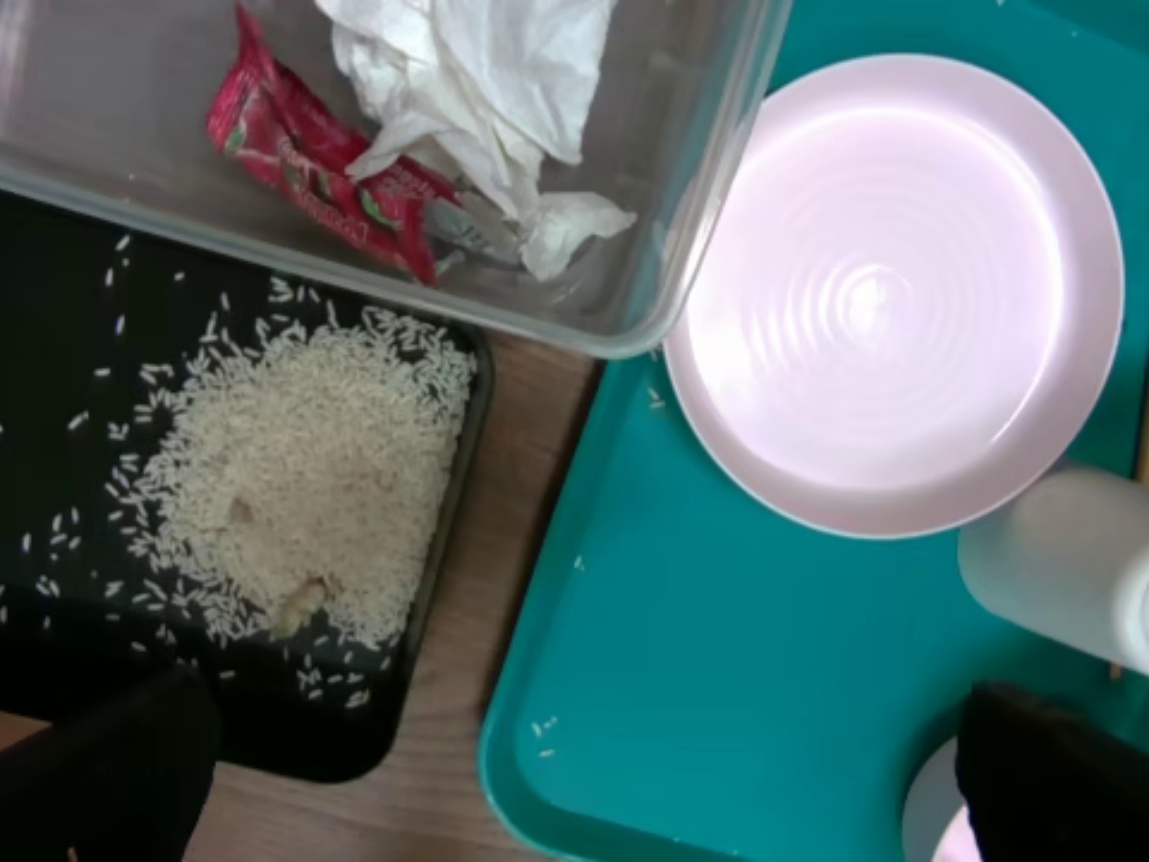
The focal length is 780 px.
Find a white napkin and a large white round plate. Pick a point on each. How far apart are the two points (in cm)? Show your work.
White napkin: at (475, 70), depth ~ 24.8 cm
Large white round plate: at (894, 336), depth ~ 32.1 cm
Difference in the image plane ~ 17.9 cm
Depth difference = 32.1 - 24.8 = 7.3 cm
Total distance = sqrt(difference in the image plane**2 + depth difference**2) = sqrt(17.9**2 + 7.3**2) = 19.3 cm
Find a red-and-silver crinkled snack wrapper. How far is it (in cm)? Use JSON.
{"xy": [278, 132], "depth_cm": 24.6}
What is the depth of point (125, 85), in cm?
29.0
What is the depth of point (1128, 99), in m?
0.320
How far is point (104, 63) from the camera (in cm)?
28.9
